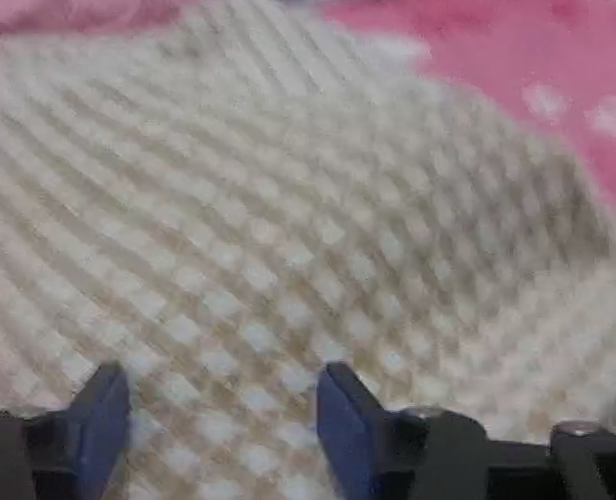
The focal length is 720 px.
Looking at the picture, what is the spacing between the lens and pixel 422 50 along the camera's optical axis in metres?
0.622

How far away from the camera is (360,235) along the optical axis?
0.187m

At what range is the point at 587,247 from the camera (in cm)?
21.6

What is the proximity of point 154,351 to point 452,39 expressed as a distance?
1.828 ft

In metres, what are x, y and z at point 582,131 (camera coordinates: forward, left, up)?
(0.434, -0.179, 0.074)

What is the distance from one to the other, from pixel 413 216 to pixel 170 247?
0.220 feet

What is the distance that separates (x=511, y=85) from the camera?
52.0cm

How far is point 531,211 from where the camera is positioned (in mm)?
214

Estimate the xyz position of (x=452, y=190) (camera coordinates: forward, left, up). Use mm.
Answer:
(206, -42, 17)

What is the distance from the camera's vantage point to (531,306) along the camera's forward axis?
0.647 ft

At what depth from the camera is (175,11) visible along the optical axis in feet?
2.359

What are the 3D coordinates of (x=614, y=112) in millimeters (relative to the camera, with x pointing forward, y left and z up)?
(456, -214, 91)

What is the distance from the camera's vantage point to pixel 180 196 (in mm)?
202

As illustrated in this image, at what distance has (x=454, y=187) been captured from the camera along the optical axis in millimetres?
206

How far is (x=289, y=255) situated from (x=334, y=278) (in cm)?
1.3
